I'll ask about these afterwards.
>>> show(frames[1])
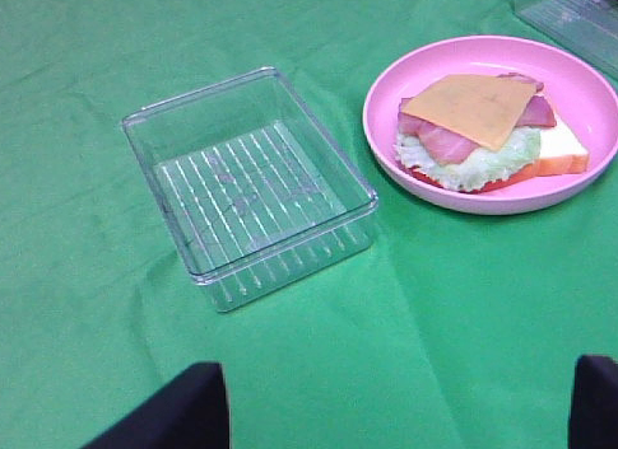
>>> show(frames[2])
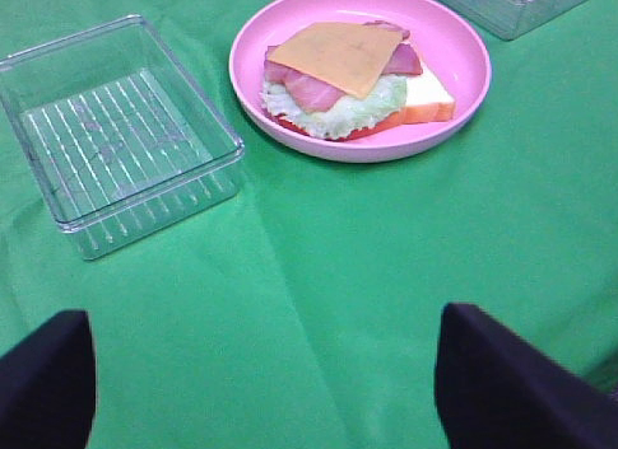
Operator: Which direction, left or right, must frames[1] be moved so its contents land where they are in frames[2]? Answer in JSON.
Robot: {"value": "left"}
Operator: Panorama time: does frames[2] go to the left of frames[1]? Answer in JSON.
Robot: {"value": "no"}
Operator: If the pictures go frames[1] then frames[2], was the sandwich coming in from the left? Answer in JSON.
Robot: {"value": "no"}
